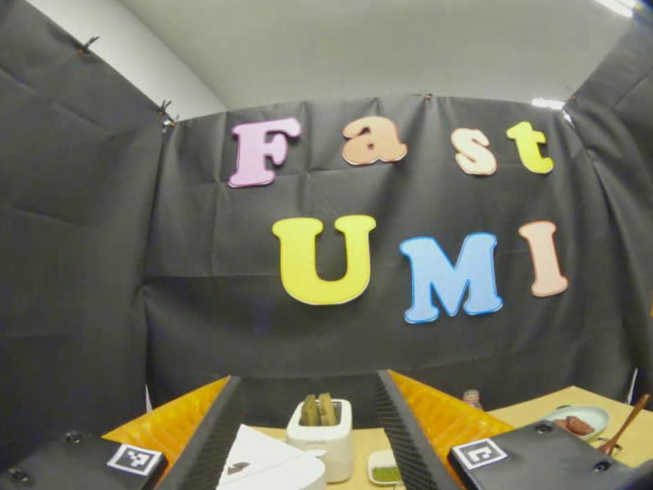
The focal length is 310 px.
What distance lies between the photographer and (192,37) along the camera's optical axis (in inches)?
75.10

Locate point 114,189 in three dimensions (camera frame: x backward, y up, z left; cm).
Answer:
(-94.1, 24.6, 81.1)

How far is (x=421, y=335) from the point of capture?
3.068ft

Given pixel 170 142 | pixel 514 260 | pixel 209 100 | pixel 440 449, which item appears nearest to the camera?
pixel 440 449

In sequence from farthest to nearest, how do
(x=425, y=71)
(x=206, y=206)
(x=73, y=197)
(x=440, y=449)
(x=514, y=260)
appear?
1. (x=425, y=71)
2. (x=206, y=206)
3. (x=514, y=260)
4. (x=73, y=197)
5. (x=440, y=449)

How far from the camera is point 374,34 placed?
2.004m

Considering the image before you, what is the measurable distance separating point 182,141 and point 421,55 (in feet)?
7.702

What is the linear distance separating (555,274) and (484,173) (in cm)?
53.3

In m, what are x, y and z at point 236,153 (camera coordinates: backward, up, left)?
(-1.171, 0.436, 0.369)

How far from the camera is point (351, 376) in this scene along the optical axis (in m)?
0.915

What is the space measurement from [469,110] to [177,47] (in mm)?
2607

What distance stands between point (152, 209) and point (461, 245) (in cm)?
123.9

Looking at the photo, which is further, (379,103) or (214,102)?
(214,102)

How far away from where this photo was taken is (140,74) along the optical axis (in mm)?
1654

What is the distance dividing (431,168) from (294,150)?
21.52 inches

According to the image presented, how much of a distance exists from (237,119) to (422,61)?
2.146 meters

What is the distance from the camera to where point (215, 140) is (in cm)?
120.8

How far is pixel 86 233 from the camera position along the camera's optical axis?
2.620ft

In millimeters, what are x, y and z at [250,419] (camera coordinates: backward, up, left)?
(-867, -689, 252)

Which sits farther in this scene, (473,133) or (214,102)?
(214,102)

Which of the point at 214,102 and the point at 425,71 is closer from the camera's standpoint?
the point at 425,71

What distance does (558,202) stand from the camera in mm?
985

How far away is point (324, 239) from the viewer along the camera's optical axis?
3.410 ft
